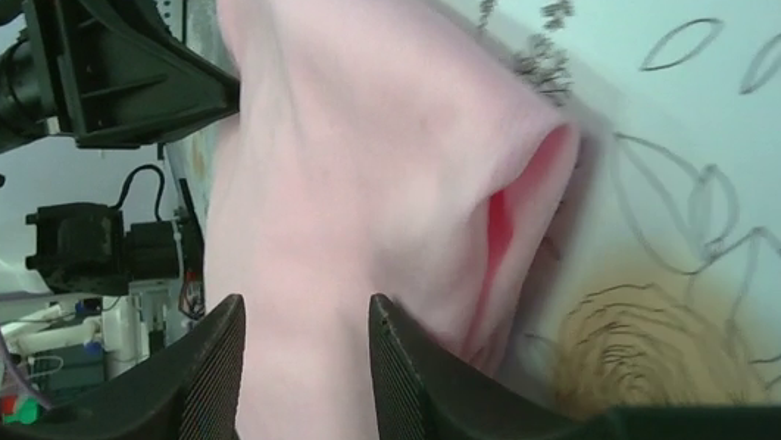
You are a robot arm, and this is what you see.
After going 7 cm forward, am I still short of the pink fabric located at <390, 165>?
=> No.
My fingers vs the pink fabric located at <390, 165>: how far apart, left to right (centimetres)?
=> right by 2.2
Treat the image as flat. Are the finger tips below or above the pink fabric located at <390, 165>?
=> Below.
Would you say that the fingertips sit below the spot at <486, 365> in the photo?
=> No.
